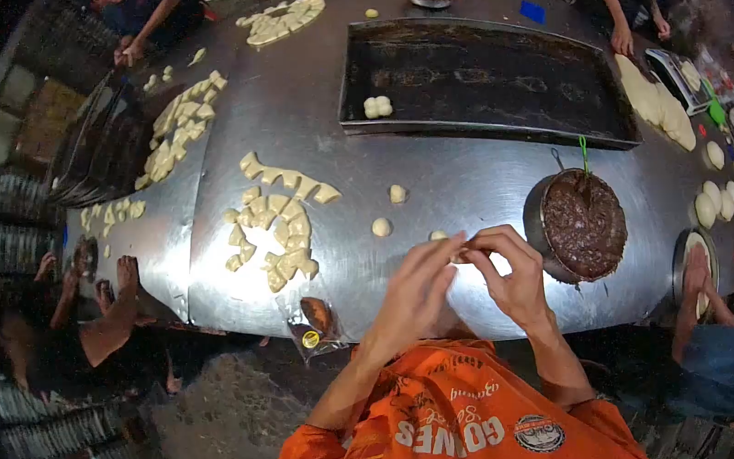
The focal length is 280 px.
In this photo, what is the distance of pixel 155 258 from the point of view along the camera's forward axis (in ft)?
2.164

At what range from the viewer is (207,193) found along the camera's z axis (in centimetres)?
66.2

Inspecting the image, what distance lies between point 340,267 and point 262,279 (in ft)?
0.582

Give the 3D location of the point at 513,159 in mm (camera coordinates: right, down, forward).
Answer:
(332, -168, 574)

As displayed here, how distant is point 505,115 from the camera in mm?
587

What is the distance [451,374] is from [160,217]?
0.853 metres

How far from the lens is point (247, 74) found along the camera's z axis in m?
0.737

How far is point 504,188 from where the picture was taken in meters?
0.560

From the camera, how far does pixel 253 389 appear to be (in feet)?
4.519

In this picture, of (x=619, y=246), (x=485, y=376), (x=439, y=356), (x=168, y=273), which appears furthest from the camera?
(x=168, y=273)

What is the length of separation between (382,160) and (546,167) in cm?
38.5

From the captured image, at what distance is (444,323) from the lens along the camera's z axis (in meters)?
0.536

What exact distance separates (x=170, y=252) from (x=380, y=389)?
2.159ft

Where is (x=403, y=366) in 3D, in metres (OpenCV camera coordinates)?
(0.056, 0.216, 0.407)

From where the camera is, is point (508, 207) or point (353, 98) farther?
point (353, 98)

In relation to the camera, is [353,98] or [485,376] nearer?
[485,376]

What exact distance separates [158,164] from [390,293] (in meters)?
0.856

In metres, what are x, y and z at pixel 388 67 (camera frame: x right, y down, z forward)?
(0.047, -0.424, 0.648)

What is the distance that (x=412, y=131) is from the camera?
61.3 cm

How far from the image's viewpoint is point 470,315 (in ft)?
1.721

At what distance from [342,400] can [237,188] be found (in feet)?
1.759

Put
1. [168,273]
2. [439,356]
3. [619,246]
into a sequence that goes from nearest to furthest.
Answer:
1. [439,356]
2. [619,246]
3. [168,273]

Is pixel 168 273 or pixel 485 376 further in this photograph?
pixel 168 273
